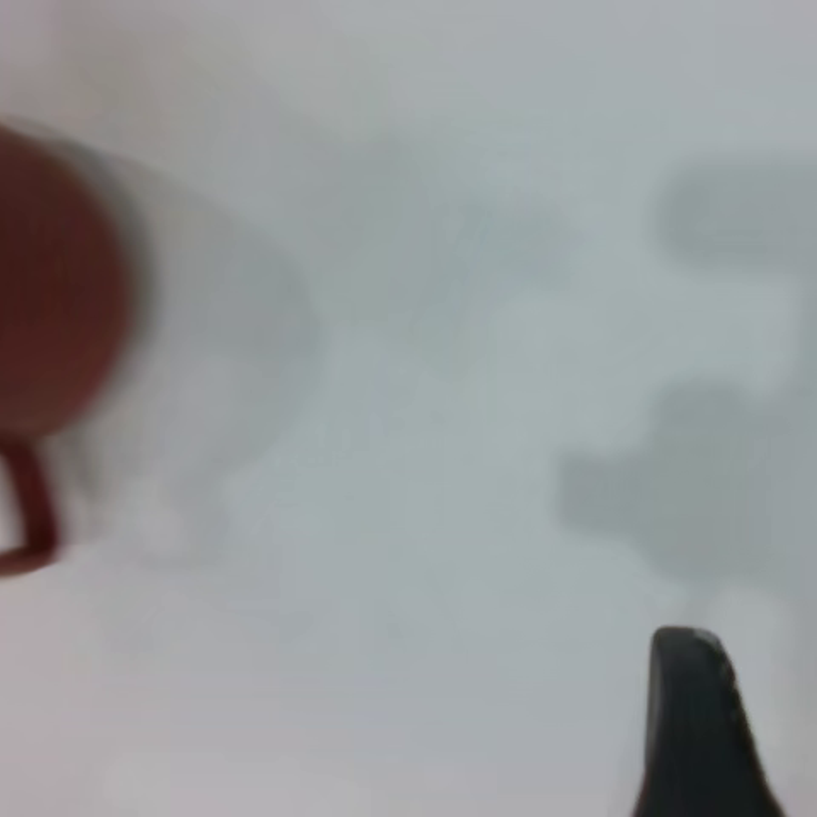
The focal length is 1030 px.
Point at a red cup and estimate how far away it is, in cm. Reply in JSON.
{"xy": [41, 322], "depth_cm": 23.7}
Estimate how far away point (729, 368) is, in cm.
28.4
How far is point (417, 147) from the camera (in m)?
0.278
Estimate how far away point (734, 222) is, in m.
0.275
